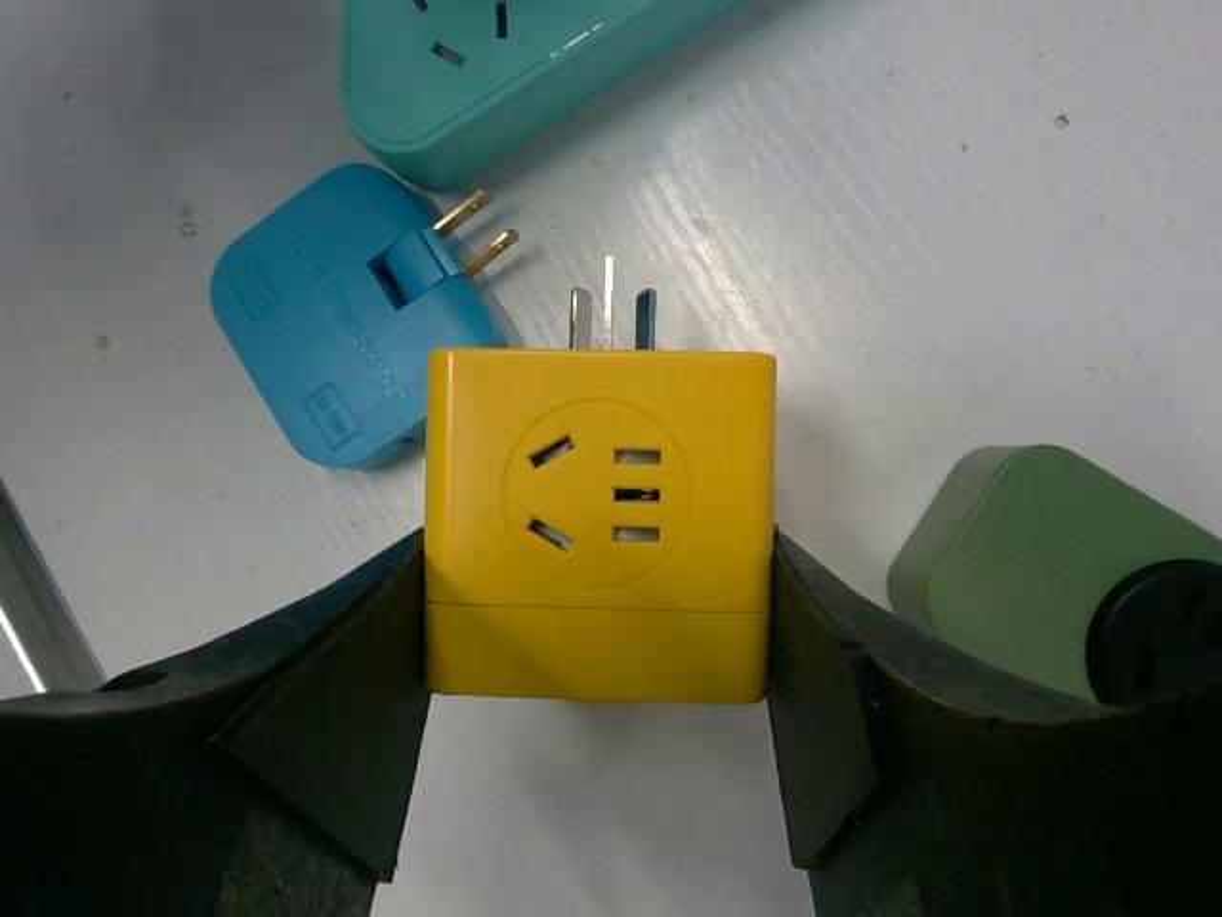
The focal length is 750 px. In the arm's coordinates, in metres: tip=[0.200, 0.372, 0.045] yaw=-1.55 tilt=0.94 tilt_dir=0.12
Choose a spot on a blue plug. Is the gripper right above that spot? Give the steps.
Blue plug: pixel (337, 297)
Going straight down, the gripper lands at: (599, 548)
Error right in the picture ≈ -0.067 m
Error up in the picture ≈ 0.057 m
Picture right, in the arm's axes = (cos(yaw), sin(yaw)) = (cos(-1.55), sin(-1.55)) = (0.021, -1.000)
Picture up, in the arm's axes = (-sin(yaw), cos(yaw)) = (1.000, 0.021)
Move = error right * picture right + error up * picture up = -0.067 * (0.021, -1.000) + 0.057 * (1.000, 0.021) = (0.056, 0.068) m
Goal = tip + move = (0.200, 0.372) + (0.056, 0.068) = (0.256, 0.440) m
Length of the move = sqrt(0.056^2 + 0.068^2) = 0.088 m
Lined up (within 0.02 m)? 0.088 >= 0.02, so no
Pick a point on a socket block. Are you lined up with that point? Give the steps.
Socket block: pixel (600, 486)
Going straight down, the gripper lands at: (599, 548)
Error right in the picture ≈ 0.005 m
Error up in the picture ≈ 0.012 m
Picture right, in the arm's axes = (cos(yaw), sin(yaw)) = (cos(-1.55), sin(-1.55)) = (0.021, -1.000)
Picture up, in the arm's axes = (-sin(yaw), cos(yaw)) = (1.000, 0.021)
Move = error right * picture right + error up * picture up = 0.005 * (0.021, -1.000) + 0.012 * (1.000, 0.021) = (0.012, -0.005) m
Goal = tip + move = (0.200, 0.372) + (0.012, -0.005) = (0.212, 0.367) m
Length of the move = sqrt(0.012^2 + (-0.005)^2) = 0.013 m
Lined up (within 0.02 m)? 0.013 < 0.02, so yes
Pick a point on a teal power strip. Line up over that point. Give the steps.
Teal power strip: pixel (451, 81)
Going straight down, the gripper lands at: (599, 548)
Error right in the picture ≈ -0.034 m
Error up in the picture ≈ 0.100 m
Picture right, in the arm's axes = (cos(yaw), sin(yaw)) = (cos(-1.55), sin(-1.55)) = (0.021, -1.000)
Picture up, in the arm's axes = (-sin(yaw), cos(yaw)) = (1.000, 0.021)
Move = error right * picture right + error up * picture up = -0.034 * (0.021, -1.000) + 0.100 * (1.000, 0.021) = (0.099, 0.036) m
Goal = tip + move = (0.200, 0.372) + (0.099, 0.036) = (0.299, 0.408) m
Length of the move = sqrt(0.099^2 + 0.036^2) = 0.105 m
Lined up before the move (within 0.02 m)? 0.105 >= 0.02, so no
